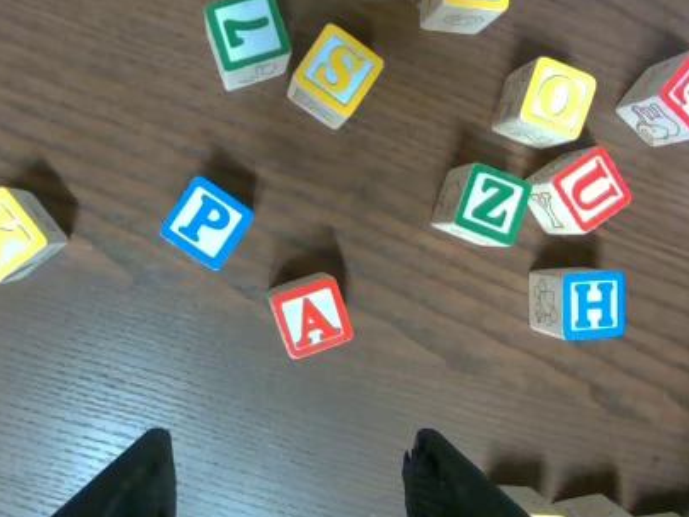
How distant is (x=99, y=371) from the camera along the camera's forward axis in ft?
0.824

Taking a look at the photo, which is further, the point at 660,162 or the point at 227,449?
the point at 660,162

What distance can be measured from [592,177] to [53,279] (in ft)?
0.828

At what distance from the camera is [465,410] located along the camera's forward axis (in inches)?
11.33

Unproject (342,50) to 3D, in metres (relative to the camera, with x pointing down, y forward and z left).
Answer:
(-0.089, 0.238, 0.001)

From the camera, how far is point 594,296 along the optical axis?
265 millimetres

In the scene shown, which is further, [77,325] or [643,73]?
[643,73]

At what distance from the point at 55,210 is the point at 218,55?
0.104 meters

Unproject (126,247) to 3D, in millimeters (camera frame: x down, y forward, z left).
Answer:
(-5, 252, 103)

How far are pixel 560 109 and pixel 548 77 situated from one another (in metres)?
0.015

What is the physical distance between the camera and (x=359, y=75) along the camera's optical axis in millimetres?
240

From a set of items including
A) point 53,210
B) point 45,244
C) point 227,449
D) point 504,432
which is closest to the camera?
point 45,244

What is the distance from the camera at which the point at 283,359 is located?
0.881 ft

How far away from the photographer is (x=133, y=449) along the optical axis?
0.267 feet

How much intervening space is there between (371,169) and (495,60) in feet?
0.272

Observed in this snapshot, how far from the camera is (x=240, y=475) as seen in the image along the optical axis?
0.874 ft

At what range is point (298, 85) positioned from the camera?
0.779 ft

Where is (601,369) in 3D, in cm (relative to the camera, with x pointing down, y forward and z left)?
(5.8, 30.1, -13.3)

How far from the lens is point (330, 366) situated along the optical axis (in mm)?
273

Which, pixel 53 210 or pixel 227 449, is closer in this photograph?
pixel 53 210

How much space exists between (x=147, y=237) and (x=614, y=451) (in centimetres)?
26.6

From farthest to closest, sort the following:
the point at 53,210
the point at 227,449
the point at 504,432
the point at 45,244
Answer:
the point at 504,432 > the point at 227,449 > the point at 53,210 > the point at 45,244
